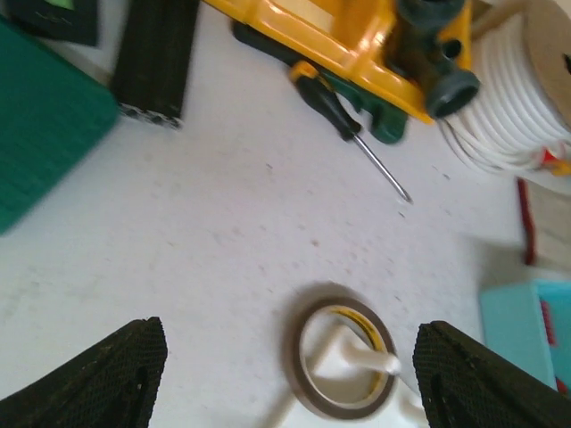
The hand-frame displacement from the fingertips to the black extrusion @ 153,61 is 12.0 cm left, 6.5 cm up and 24.8 cm forward.
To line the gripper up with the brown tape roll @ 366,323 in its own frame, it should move 6.6 cm right and 15.2 cm down.
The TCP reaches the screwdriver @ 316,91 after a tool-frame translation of 2.2 cm right, 3.5 cm up and 30.7 cm forward.
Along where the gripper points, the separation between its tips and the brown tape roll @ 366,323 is 17.4 cm.
